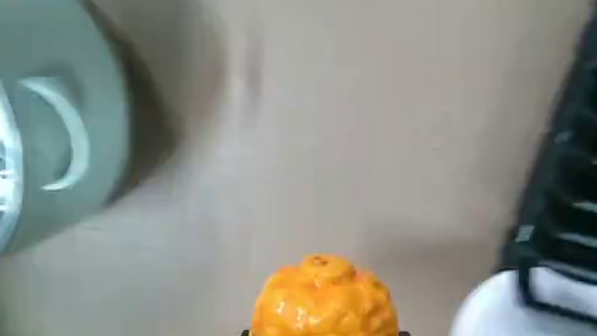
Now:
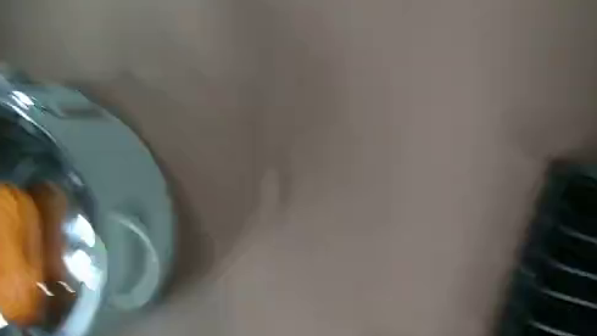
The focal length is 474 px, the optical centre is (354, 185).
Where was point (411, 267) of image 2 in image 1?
[415, 138]
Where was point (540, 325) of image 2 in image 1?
[577, 200]
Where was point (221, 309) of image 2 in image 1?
[196, 200]
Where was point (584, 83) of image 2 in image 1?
out of view
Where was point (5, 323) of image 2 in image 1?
out of view
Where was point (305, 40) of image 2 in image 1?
out of view
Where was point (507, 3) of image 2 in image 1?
out of view
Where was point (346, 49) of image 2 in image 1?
out of view
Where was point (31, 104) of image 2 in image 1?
out of view
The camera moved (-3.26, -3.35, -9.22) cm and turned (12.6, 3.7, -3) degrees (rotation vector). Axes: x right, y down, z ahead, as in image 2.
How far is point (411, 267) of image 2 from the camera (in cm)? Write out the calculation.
Same point in image 1: (415, 138)
Lens distortion: small
Without the rotation = (415, 138) rotated by (-12.6, -3.7, 3) degrees = (384, 245)
Shift in x = 384 - 411 = -27 px
Pixels from centre = 384 - 354 = 30 px
Depth = (focal length * move right - pixels from centre * move ahead) / shift = (474 * (-3.26) - 30 * (-9.22)) / (-27) = (-1545.24 - (-276.6)) / (-27) = -1268.64 / (-27) = 47.0 cm
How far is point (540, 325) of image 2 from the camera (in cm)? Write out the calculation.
Same point in image 1: (577, 200)
Lens distortion: small
Without the rotation = (577, 200) rotated by (-12.6, -3.7, 3) degrees = (544, 316)
Shift in y = 316 - 325 = -9 px, too small to triangulate
Depth by eye ~ 43.0 cm
